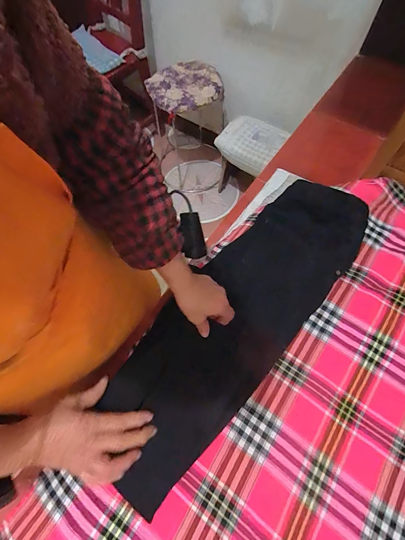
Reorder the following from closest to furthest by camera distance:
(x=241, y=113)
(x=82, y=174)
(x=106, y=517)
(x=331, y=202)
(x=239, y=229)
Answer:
(x=82, y=174) < (x=106, y=517) < (x=331, y=202) < (x=239, y=229) < (x=241, y=113)

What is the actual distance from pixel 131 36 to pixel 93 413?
64.35 inches

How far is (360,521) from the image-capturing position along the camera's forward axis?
37.4cm

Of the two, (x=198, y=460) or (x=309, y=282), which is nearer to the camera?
(x=198, y=460)

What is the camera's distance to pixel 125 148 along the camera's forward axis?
28.6 cm

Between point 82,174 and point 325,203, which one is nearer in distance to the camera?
point 82,174

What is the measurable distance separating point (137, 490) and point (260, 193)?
604 millimetres

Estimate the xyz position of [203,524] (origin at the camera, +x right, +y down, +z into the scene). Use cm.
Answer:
(0.2, 36.3, 38.3)

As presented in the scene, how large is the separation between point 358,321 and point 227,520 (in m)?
0.379

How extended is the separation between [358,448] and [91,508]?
41.0 centimetres

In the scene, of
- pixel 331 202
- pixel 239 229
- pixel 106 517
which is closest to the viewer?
pixel 106 517

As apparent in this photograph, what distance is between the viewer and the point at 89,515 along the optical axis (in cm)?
39.0

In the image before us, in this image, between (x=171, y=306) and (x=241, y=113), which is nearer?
(x=171, y=306)

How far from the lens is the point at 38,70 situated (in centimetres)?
18.9

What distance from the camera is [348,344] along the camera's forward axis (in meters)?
0.476

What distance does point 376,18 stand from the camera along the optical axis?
103.1 centimetres

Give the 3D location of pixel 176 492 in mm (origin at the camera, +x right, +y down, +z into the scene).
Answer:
(-39, 331, 399)

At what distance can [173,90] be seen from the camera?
3.805 ft

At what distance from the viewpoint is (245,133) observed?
4.377 ft

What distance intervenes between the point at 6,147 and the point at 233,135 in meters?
1.329

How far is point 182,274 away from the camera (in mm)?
386

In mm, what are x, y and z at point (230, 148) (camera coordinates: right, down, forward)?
(133, -567, 1250)

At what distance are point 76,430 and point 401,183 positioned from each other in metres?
0.722
